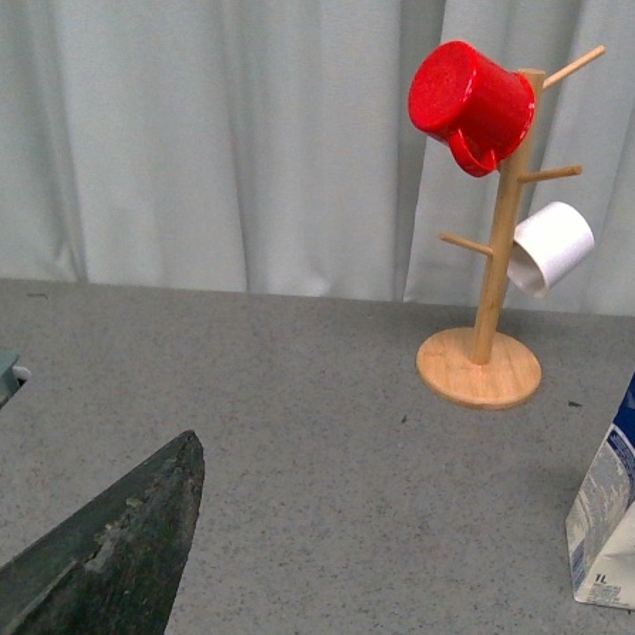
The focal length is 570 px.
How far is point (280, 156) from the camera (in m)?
0.625
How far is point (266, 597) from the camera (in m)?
0.373
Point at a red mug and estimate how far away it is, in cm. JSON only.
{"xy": [473, 105], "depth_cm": 39.1}
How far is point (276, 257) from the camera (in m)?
0.696
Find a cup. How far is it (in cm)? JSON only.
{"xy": [553, 240], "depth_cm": 51.1}
